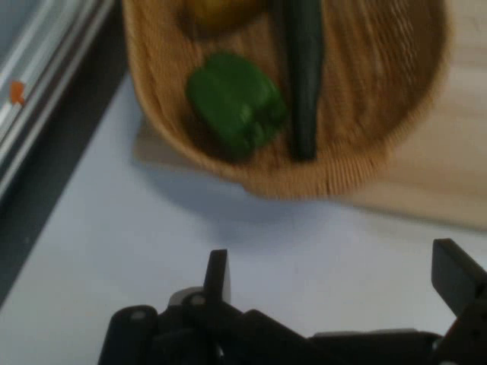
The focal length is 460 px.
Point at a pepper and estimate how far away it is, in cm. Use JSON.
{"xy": [237, 103], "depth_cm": 37.2}
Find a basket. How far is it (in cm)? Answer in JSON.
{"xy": [365, 171], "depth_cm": 34.6}
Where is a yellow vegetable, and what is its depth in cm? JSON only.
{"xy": [217, 11], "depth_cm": 43.2}
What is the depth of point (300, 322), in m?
0.383
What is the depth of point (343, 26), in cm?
44.3
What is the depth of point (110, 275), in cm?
42.3
